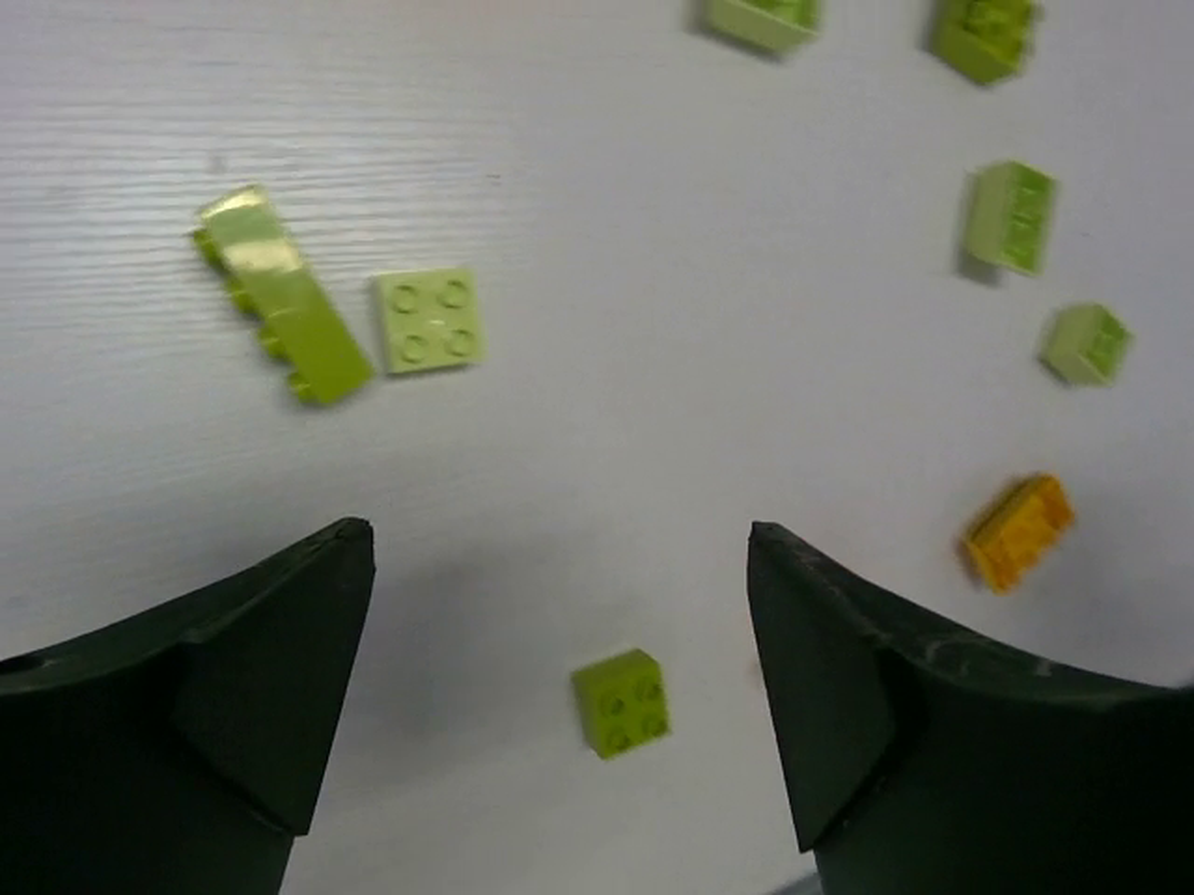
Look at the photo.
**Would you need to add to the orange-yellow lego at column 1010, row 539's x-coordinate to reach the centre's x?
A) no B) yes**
A

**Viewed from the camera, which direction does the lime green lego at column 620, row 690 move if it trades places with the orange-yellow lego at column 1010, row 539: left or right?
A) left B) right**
B

